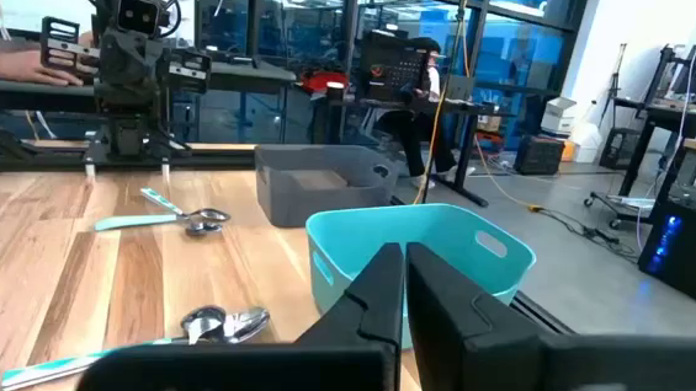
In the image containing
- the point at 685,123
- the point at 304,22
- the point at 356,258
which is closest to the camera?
the point at 356,258

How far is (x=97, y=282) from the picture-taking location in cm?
39.0

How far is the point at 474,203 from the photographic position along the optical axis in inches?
127.50

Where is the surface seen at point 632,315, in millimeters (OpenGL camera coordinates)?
(1453, -614, -1960)

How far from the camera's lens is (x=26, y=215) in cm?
49.3

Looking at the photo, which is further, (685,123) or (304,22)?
(304,22)

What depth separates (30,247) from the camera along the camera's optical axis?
1.412 feet

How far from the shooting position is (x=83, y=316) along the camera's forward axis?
1.129 feet

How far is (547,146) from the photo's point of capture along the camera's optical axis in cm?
415.1

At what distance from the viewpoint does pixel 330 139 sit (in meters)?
3.768

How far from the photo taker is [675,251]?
7.448 feet

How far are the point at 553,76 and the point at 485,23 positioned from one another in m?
1.265

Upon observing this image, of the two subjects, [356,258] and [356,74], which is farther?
[356,74]

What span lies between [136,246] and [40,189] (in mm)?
225

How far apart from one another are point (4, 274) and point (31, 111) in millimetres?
780

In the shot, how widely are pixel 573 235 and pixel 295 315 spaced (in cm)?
300.4

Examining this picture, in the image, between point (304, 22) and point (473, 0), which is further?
point (473, 0)

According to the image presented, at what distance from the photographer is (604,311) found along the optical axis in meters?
1.969

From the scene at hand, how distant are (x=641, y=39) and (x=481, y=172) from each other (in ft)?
8.533

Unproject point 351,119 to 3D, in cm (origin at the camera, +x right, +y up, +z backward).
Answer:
(4.0, 70.1, -369.8)

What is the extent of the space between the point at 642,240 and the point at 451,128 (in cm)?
167.3

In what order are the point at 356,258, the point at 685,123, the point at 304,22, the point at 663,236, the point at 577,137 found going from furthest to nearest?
the point at 577,137, the point at 304,22, the point at 685,123, the point at 663,236, the point at 356,258

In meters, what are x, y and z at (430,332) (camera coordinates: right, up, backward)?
(0.016, -0.026, -0.075)
